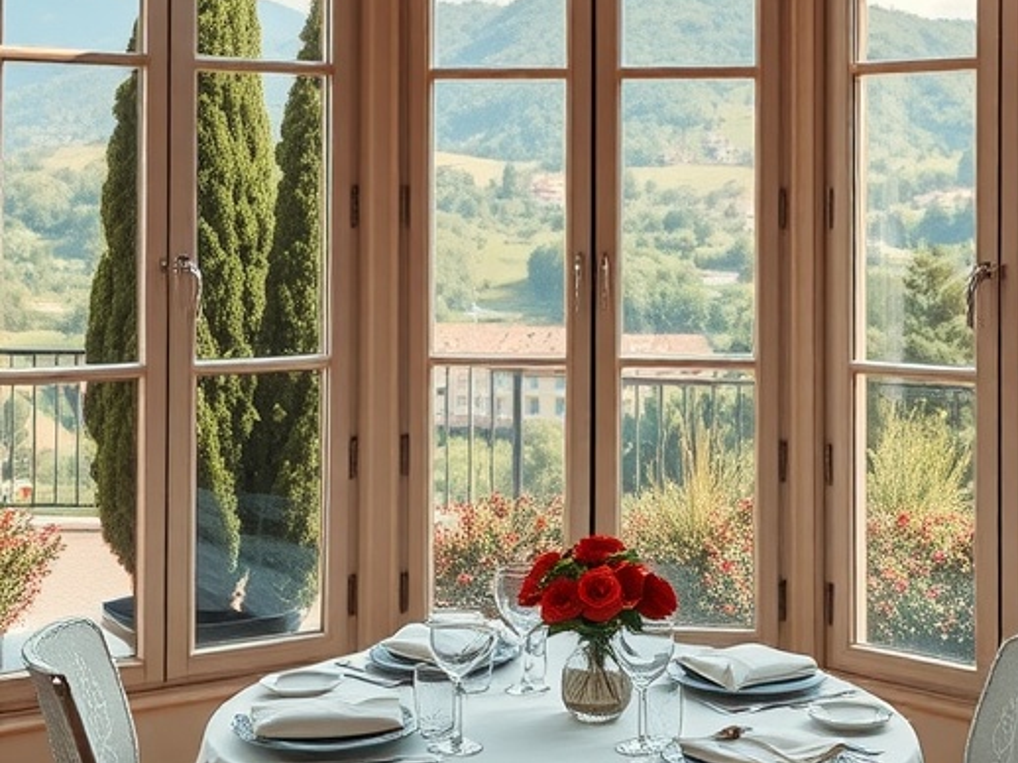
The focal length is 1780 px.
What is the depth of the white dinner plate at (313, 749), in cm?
260.9
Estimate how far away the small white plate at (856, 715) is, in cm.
278.7
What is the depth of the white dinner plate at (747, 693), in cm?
296.5
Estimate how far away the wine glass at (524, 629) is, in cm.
303.1
